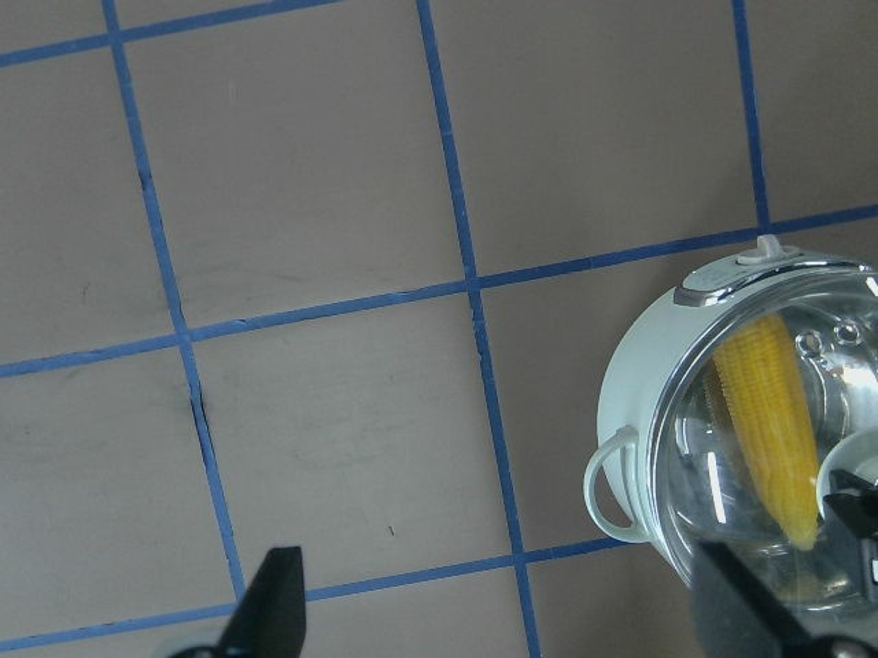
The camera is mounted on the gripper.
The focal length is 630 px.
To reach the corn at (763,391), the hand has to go right.
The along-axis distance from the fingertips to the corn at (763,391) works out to 0.272 m.
